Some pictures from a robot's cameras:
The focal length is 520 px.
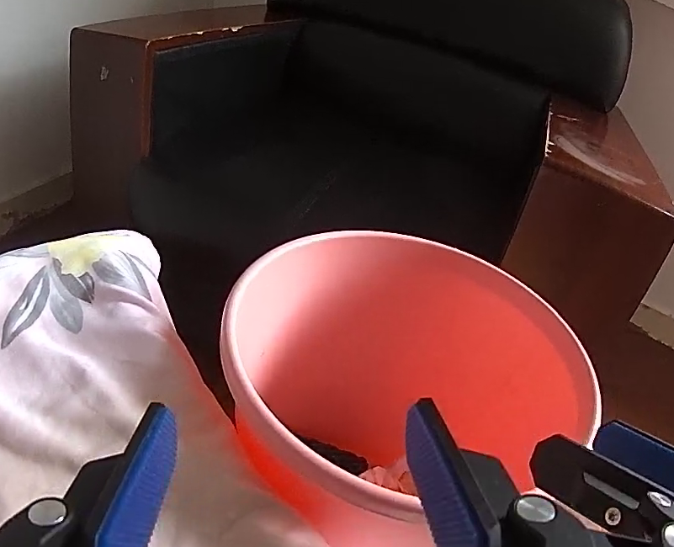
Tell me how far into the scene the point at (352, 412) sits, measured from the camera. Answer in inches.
17.0 in

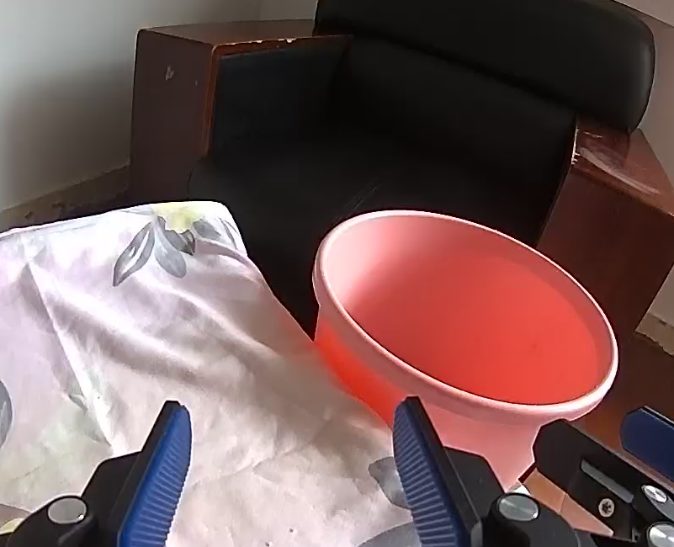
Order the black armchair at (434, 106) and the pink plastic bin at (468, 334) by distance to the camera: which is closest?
The pink plastic bin

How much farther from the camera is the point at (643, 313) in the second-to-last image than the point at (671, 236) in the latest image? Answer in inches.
28.8 in

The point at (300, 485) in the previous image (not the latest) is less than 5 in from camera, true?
No

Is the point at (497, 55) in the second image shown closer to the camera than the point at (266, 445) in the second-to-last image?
No

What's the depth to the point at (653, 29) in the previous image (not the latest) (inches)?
36.1 in

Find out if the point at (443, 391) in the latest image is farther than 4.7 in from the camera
Yes

